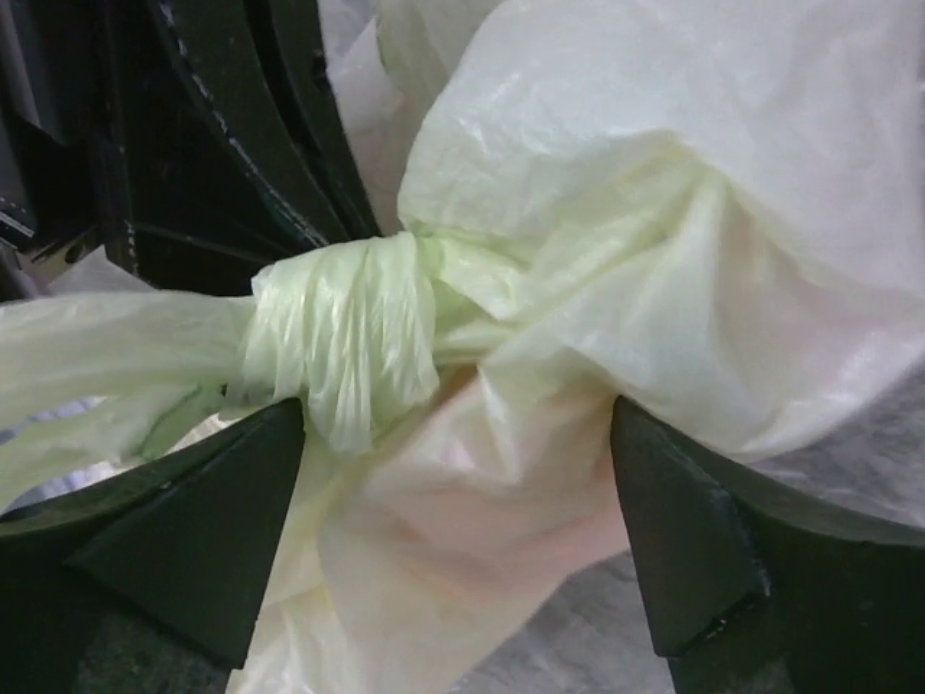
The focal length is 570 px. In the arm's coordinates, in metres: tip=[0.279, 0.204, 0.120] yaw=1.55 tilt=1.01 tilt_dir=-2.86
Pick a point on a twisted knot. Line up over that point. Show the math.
Twisted knot: pixel (344, 337)
Going straight down, the gripper lands at: (453, 414)
Error right in the image ≈ -0.011 m
Error up in the image ≈ 0.019 m
Image right, in the arm's axes = (cos(yaw), sin(yaw)) = (cos(1.55), sin(1.55)) = (0.021, 1.000)
Image up, in the arm's axes = (-sin(yaw), cos(yaw)) = (-1.000, 0.021)
Move = error right · image right + error up · image up = -0.011 · (0.021, 1.000) + 0.019 · (-1.000, 0.021) = (-0.019, -0.011) m
Target = tip + move = (0.279, 0.204) + (-0.019, -0.011) = (0.260, 0.193) m
Length of the move = √((-0.019)² + (-0.011)²) = 0.022 m
Lined up to begin with (within 0.02 m)? 0.022 ≥ 0.02, so no
